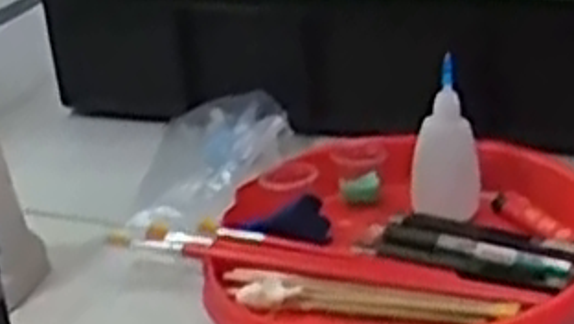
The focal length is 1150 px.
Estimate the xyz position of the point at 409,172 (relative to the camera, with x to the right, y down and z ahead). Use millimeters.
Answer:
(81, 7, 759)

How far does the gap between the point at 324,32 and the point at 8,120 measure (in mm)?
303

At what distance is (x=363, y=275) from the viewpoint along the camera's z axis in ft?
2.167

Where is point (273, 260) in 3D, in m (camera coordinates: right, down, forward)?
(-0.008, 0.058, 0.681)

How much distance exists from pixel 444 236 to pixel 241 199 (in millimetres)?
133

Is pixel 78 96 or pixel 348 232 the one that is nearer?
pixel 348 232

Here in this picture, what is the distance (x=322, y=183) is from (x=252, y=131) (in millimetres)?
64

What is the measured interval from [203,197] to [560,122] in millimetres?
285

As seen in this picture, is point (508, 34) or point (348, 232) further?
point (508, 34)

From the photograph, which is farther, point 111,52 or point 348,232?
point 111,52

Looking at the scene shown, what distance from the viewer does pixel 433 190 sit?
2.472ft

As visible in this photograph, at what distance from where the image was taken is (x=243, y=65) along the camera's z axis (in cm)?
87.0

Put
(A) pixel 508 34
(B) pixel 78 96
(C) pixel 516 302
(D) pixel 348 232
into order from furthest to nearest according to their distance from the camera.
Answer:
(B) pixel 78 96, (A) pixel 508 34, (D) pixel 348 232, (C) pixel 516 302

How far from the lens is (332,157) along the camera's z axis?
2.517 ft

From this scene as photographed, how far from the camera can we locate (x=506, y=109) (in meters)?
0.883

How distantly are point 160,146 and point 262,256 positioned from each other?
25.1 cm

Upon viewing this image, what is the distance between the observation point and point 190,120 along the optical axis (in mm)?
905

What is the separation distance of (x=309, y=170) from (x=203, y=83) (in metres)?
0.185

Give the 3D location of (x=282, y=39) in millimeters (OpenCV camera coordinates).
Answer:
(-3, -91, 856)

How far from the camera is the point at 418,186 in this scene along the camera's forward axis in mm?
757

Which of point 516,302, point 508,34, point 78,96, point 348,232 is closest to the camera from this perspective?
point 516,302

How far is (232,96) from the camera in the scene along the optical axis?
877mm

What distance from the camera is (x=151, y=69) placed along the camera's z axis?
90.5 centimetres
